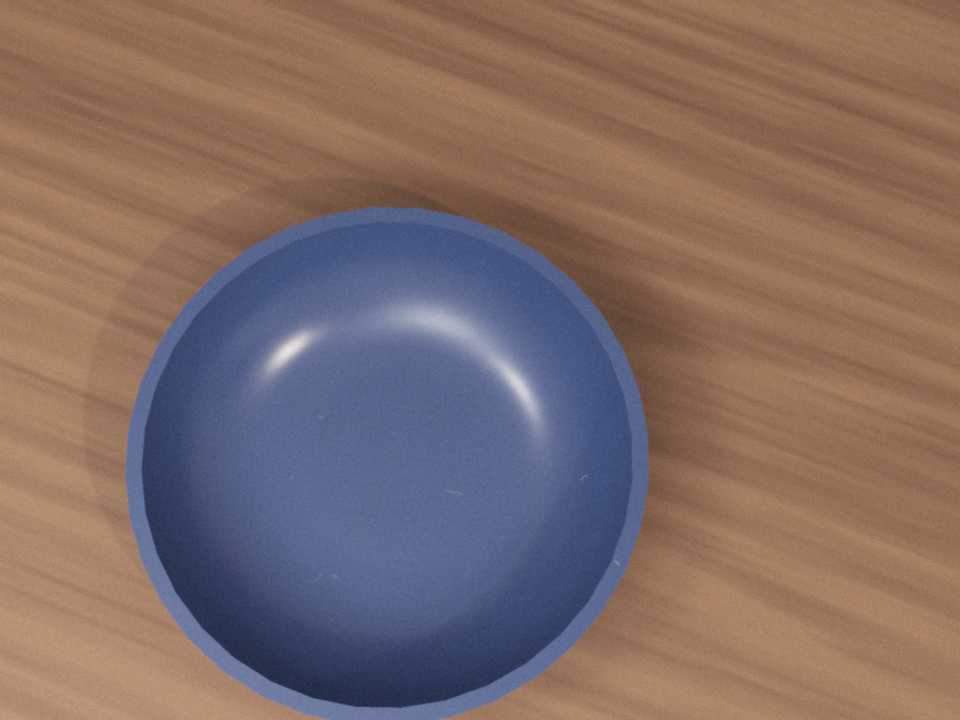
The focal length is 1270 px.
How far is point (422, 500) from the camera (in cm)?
25.4
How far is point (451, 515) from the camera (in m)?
0.25
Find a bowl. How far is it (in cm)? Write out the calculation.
Position in the image: (387, 465)
Endpoints: (126, 463), (647, 463)
Size in the image = 647 - 126 = 521 px
Real size ≈ 9.7 cm
Depth = focal length · real size / size in the image = 1270 · 9.7 / 521 = 23.6 cm
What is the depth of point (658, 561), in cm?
25.5
